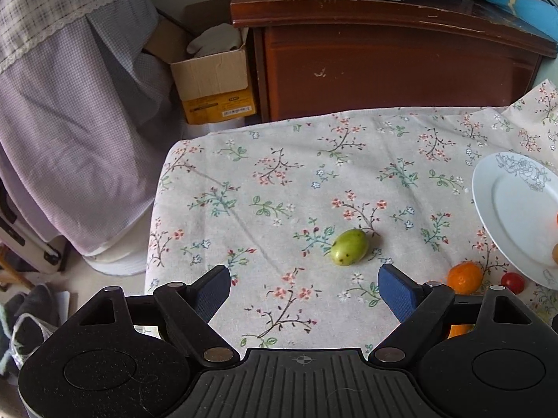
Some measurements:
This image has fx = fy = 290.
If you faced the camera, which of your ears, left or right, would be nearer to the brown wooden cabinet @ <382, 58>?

left

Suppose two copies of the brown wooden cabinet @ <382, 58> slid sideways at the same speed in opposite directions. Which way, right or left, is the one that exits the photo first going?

right

